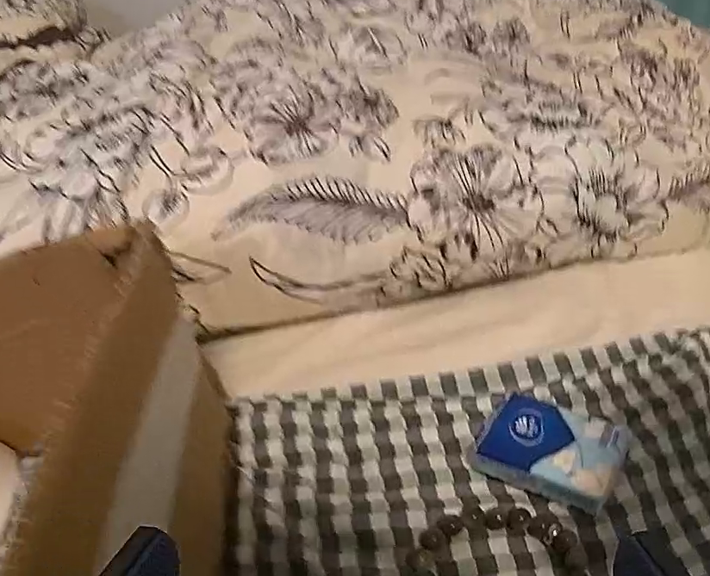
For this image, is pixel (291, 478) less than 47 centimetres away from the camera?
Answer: Yes.
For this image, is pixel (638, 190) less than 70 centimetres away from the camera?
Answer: Yes.
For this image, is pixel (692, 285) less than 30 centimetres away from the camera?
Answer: No.
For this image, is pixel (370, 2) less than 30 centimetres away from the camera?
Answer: No.
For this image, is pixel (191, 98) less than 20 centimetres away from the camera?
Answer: No.
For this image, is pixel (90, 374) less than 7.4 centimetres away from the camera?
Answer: No.
